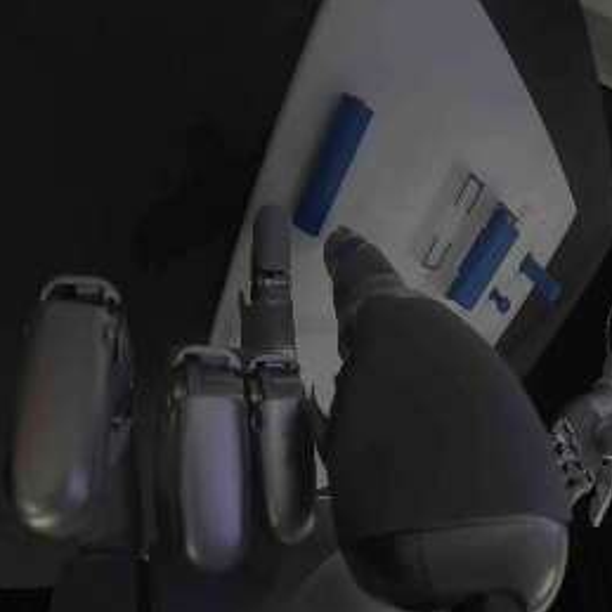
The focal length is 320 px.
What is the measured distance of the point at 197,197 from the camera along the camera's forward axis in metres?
0.125

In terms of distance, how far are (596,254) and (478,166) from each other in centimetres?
55.0

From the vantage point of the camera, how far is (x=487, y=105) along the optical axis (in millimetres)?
160

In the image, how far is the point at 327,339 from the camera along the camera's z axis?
0.655 feet

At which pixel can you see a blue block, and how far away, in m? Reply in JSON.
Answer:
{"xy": [487, 254], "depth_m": 0.192}

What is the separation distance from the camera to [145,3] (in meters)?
0.079

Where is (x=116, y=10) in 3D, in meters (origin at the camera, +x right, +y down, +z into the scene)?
(-0.061, -0.077, 0.076)

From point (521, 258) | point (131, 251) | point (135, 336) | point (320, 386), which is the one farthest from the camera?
point (521, 258)

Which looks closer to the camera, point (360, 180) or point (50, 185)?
point (50, 185)

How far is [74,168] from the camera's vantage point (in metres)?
0.096

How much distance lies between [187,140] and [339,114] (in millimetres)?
60

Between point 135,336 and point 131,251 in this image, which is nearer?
point 131,251

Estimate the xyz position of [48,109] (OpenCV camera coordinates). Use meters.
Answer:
(-0.089, -0.055, 0.081)

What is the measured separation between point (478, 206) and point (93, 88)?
0.210m

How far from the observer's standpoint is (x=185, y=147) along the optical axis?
0.112 meters

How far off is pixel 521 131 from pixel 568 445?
13.10 inches

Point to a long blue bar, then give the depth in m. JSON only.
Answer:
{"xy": [343, 161], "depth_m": 0.125}

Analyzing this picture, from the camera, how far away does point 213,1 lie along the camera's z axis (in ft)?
0.288

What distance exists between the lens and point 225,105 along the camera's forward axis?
0.110 m
